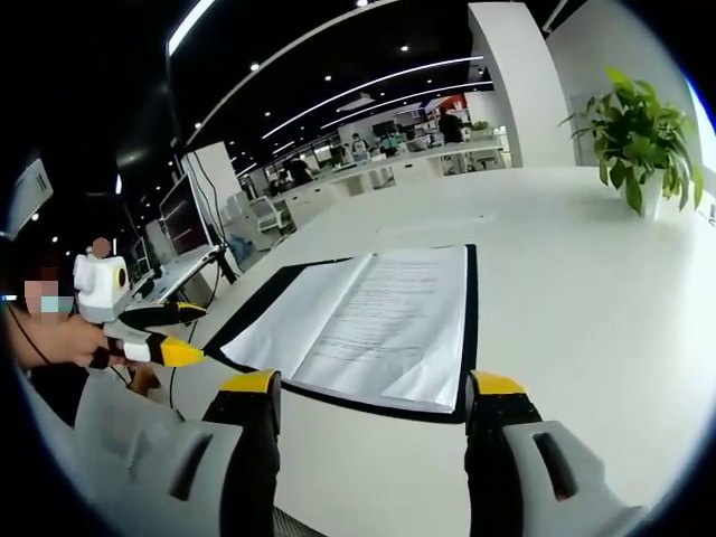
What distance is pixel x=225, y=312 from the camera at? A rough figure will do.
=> 503 millimeters
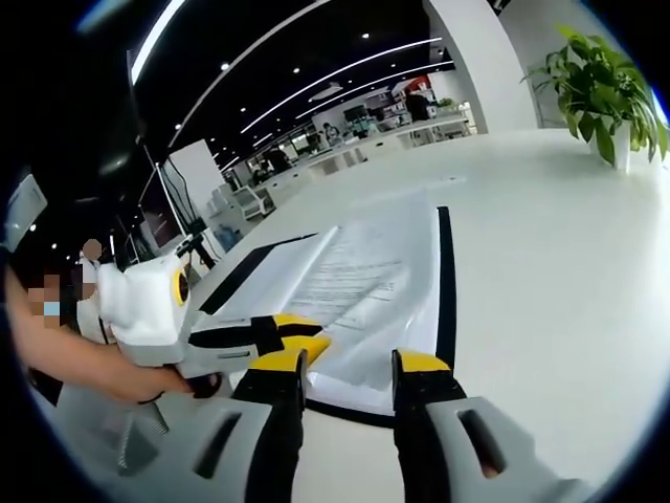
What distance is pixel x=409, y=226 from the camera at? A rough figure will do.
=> 313 millimeters
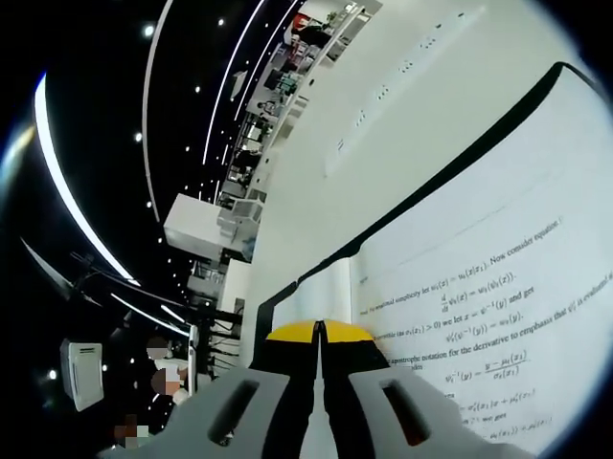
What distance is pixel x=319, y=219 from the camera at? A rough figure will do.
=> 229 millimeters
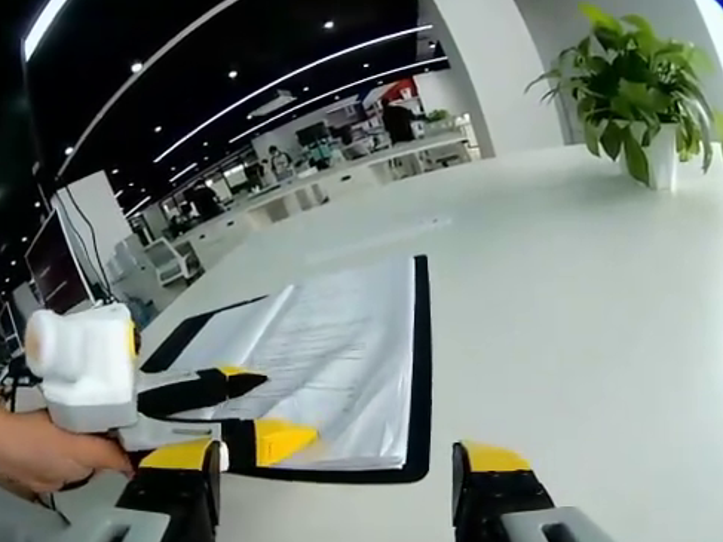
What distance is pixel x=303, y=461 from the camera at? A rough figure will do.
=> 179 millimeters
